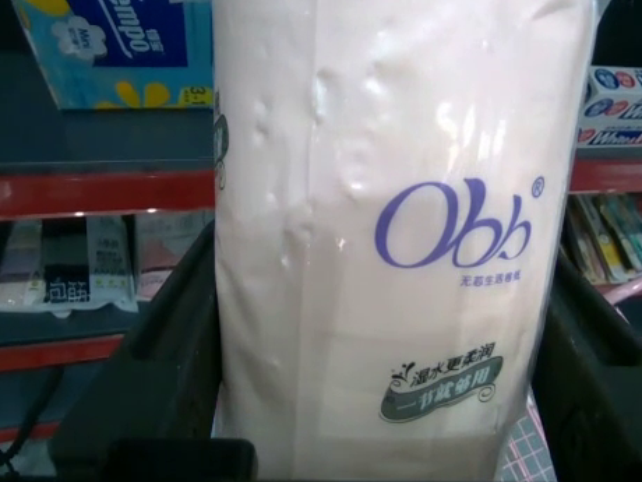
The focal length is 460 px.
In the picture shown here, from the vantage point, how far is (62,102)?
39.1 cm

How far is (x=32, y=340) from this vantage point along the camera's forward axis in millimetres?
693

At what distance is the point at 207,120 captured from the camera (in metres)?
0.426

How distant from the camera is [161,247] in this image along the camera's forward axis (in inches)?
30.05

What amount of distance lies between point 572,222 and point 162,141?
881 millimetres

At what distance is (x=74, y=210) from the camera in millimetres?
392

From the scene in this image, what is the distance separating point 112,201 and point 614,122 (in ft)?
1.623

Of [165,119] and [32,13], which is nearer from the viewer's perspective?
[32,13]

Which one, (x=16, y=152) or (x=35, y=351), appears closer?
(x=16, y=152)

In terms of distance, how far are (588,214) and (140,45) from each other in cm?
96.3

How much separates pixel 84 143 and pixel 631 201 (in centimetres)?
112.6

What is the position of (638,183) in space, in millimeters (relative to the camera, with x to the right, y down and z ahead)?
(375, -68, 525)

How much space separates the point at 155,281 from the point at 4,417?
574 millimetres

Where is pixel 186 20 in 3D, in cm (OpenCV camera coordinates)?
(-10.2, -16.8, 34.7)

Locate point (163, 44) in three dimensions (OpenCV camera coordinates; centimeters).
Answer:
(-12.4, -15.6, 36.2)

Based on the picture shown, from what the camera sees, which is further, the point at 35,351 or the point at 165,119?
the point at 35,351

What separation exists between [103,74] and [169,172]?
93mm

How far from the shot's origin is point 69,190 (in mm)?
381

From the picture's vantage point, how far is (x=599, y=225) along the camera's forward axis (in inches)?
38.30

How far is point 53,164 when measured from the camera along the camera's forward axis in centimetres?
37.7

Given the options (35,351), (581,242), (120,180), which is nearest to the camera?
(120,180)

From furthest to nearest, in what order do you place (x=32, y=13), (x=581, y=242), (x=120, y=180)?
(x=581, y=242) > (x=120, y=180) > (x=32, y=13)

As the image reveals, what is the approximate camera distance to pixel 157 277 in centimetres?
73.4
